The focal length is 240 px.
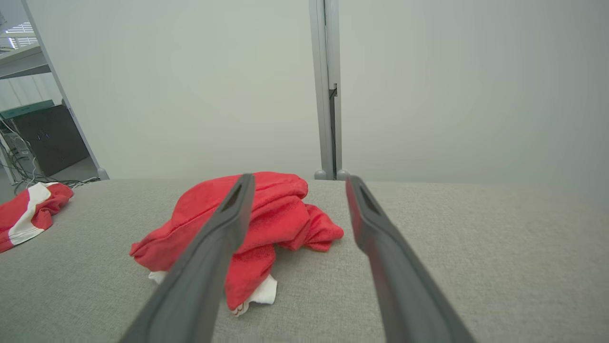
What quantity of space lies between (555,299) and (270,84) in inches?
26.19

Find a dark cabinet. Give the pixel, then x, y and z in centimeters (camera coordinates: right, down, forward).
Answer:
[53, 138], at (-176.1, -21.8, 155.0)

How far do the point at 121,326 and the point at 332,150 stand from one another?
607 millimetres

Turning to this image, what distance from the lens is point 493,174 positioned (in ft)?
2.017

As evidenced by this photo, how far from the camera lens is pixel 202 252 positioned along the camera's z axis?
6.7cm

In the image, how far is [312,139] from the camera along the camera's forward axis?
2.299 ft

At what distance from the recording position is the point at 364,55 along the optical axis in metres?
0.571

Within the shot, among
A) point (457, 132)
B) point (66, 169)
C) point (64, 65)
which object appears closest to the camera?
point (457, 132)

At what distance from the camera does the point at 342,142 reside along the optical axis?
0.685 m

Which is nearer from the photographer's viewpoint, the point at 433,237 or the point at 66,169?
the point at 433,237

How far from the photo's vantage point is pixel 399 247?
7.0cm

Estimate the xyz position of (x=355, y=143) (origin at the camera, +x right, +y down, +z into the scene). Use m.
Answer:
(0.152, -0.077, 0.677)

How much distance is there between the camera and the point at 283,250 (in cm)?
27.0

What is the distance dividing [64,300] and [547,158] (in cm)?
95.7

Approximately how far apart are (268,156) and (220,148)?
17.4cm

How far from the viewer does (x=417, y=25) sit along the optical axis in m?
0.518

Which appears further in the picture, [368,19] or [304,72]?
[304,72]

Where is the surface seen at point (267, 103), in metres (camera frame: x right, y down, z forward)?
(-0.105, -0.194, 0.680)
